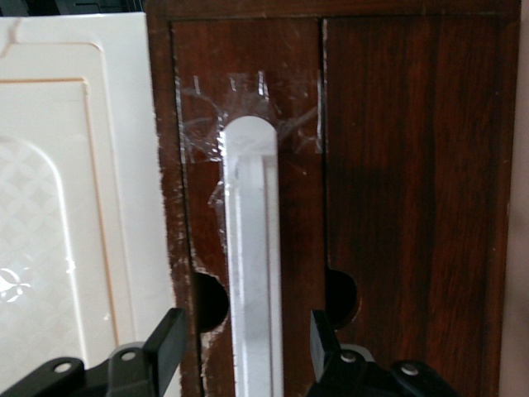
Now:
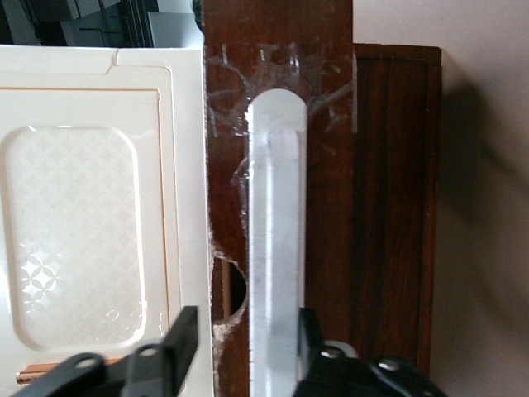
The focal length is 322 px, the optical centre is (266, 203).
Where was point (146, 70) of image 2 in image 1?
[64, 49]
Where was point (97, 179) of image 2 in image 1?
[9, 215]
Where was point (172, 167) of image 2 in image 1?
[115, 194]
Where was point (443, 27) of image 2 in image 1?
out of view
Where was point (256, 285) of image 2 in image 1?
moved
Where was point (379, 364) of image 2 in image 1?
on the gripper
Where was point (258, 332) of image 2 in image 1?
moved
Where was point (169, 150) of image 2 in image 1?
[108, 170]
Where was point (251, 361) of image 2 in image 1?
moved
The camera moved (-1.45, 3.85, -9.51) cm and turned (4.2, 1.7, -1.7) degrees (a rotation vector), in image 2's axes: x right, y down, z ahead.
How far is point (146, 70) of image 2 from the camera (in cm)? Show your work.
Match in image 1: (64, 49)
Lens distortion: small
Without the rotation = (64, 49) rotated by (-4.2, -1.7, 1.7) degrees = (62, 69)
Parallax in x = 62 - 146 = -84 px
Pixels from centre = 62 - 266 = -204 px
Depth = (focal length * move right - pixels from centre * move ahead) / parallax = (322 * (-1.45) - (-204) * (-9.51)) / (-84) = (-466.9 - 1940.04) / (-84) = -2406.94 / (-84) = 28.7 cm
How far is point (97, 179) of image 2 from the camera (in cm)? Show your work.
Match in image 1: (9, 215)
Lens distortion: small
Without the rotation = (9, 215) rotated by (-4.2, -1.7, 1.7) degrees = (-9, 231)
Parallax in x = -9 - 97 = -106 px
Pixels from centre = -9 - 266 = -275 px
Depth = (focal length * move right - pixels from centre * move ahead) / parallax = (322 * (-1.45) - (-275) * (-9.51)) / (-106) = (-466.9 - 2615.25) / (-106) = -3082.15 / (-106) = 29.1 cm
